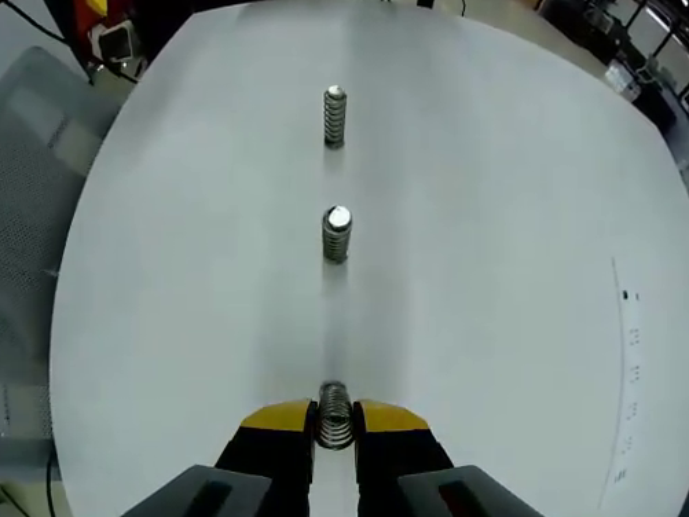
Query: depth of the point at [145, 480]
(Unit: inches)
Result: The depth is 5.1 inches.
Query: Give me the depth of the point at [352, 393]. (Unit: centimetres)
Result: 16.7 centimetres from the camera.
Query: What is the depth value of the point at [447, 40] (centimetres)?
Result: 30.7 centimetres, roughly.
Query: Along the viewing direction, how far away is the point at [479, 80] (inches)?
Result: It's roughly 10.9 inches from the lens.
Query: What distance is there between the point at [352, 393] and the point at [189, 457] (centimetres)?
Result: Roughly 12.4 centimetres in a straight line.
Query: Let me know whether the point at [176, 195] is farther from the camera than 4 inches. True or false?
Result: true
